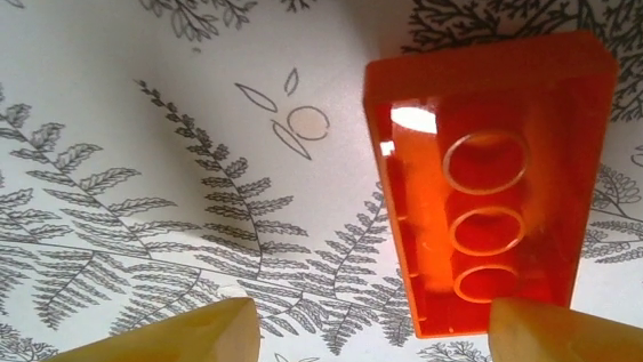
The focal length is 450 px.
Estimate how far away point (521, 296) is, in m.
0.090
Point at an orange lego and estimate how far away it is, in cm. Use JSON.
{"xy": [488, 133], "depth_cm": 5.9}
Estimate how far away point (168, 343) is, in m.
0.071
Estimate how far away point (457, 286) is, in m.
0.082
